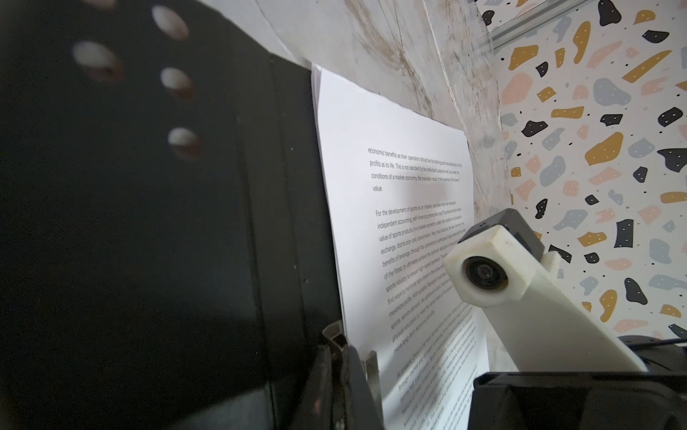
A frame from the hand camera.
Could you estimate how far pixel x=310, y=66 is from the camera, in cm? 11.0 centimeters
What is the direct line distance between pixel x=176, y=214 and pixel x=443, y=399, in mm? 204 millimeters
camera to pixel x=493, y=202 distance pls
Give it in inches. 15.2 inches
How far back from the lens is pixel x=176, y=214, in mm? 64 millimeters
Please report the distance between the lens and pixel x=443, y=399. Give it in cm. 17.5 centimeters
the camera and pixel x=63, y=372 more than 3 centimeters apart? yes
